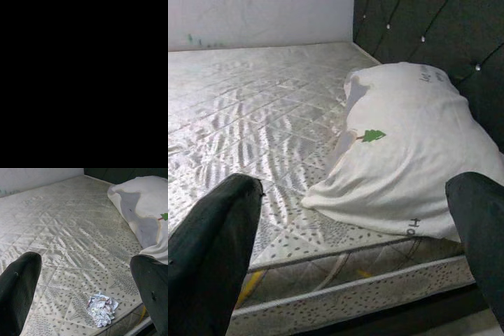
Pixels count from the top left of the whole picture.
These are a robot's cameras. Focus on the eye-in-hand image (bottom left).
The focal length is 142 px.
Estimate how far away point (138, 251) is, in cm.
56.8
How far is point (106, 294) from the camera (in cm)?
44.4
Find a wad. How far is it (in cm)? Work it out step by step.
Pixel: (102, 309)
Edges: (96, 325), (105, 296)
Span in the image = sqrt((105 - 96)^2 + (325 - 296)^2) = 30 px
True span: about 8.1 cm
Distance = focal length * true span / span in the image = 142 * 8.1 / 30 = 38.3 cm
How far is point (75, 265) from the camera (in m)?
0.549
